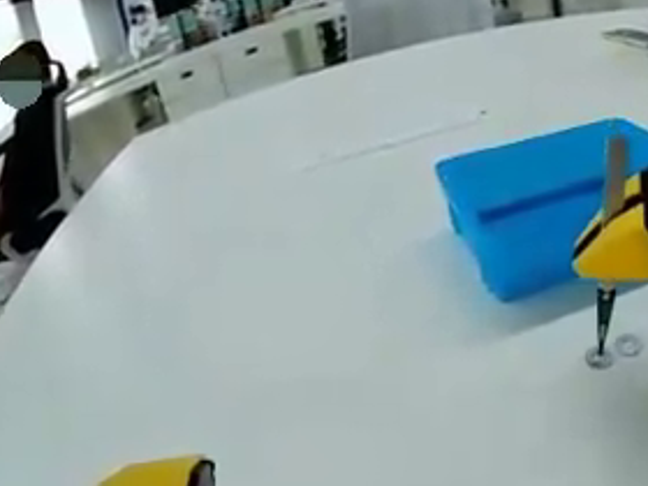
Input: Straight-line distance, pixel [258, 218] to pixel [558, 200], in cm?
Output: 29.9 cm
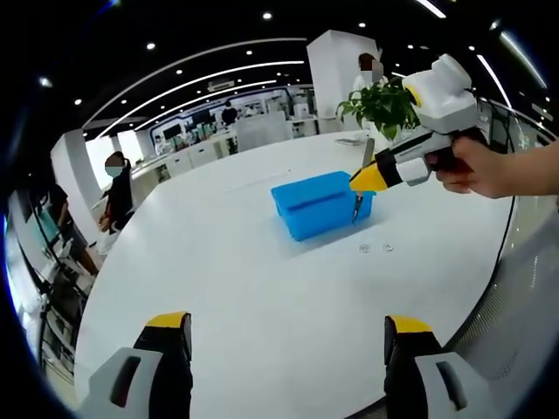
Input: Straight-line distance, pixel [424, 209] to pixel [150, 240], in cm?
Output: 67.6 cm
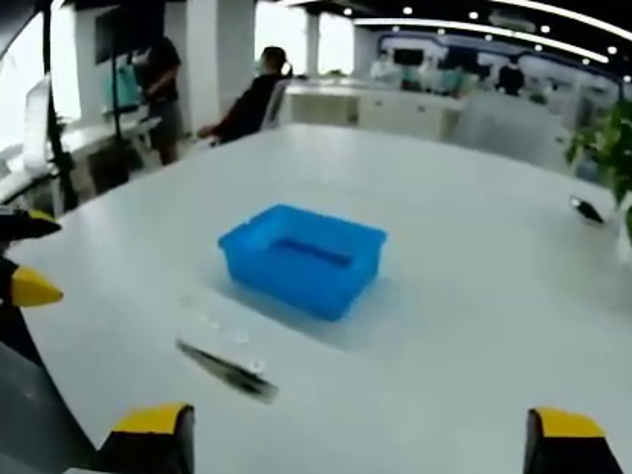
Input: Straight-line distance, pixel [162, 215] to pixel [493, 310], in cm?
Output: 57.6 cm
